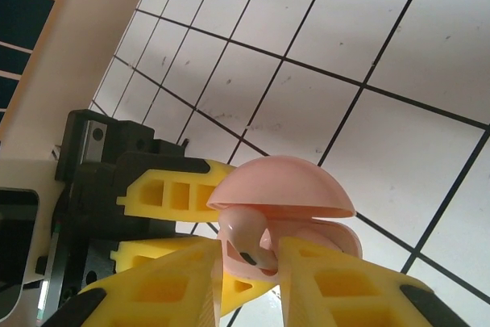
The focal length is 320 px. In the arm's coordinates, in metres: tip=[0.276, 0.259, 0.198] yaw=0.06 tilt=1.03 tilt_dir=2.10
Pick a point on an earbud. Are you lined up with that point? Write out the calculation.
Earbud: at (244, 237)
Going straight down, the gripper lands at: (256, 254)
Error right in the picture ≈ -0.002 m
Error up in the picture ≈ 0.004 m
Picture right, in the arm's axes = (cos(yaw), sin(yaw)) = (cos(0.06), sin(0.06)) = (0.998, 0.060)
Picture up, in the arm's axes = (-sin(yaw), cos(yaw)) = (-0.060, 0.998)
Move = error right × picture right + error up × picture up = -0.002 × (0.998, 0.060) + 0.004 × (-0.060, 0.998) = (-0.002, 0.004) m
Goal = tip + move = (0.276, 0.259) + (-0.002, 0.004) = (0.274, 0.263) m
Length of the move = √((-0.002)² + 0.004²) = 0.004 m
Lined up (within 0.02 m)? 0.004 < 0.02, so yes
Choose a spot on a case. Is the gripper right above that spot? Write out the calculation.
Case: at (279, 186)
Going straight down, the gripper lands at: (256, 254)
Error right in the picture ≈ 0.010 m
Error up in the picture ≈ 0.018 m
Picture right, in the arm's axes = (cos(yaw), sin(yaw)) = (cos(0.06), sin(0.06)) = (0.998, 0.060)
Picture up, in the arm's axes = (-sin(yaw), cos(yaw)) = (-0.060, 0.998)
Move = error right × picture right + error up × picture up = 0.010 × (0.998, 0.060) + 0.018 × (-0.060, 0.998) = (0.009, 0.019) m
Goal = tip + move = (0.276, 0.259) + (0.009, 0.019) = (0.285, 0.278) m
Length of the move = √(0.009² + 0.019²) = 0.021 m
Lined up (within 0.02 m)? 0.021 ≥ 0.02, so no
